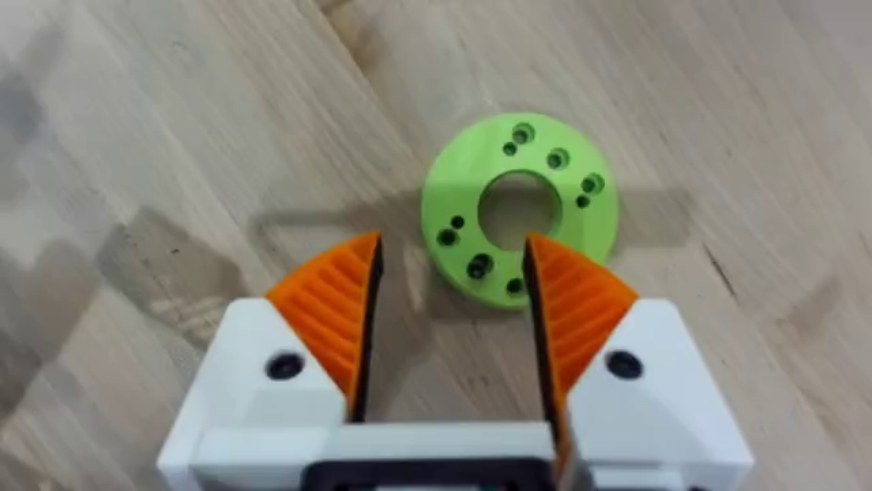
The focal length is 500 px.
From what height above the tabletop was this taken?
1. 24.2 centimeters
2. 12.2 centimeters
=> 1. 24.2 centimeters
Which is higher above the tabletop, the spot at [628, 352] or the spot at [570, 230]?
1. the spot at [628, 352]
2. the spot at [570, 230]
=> 1. the spot at [628, 352]
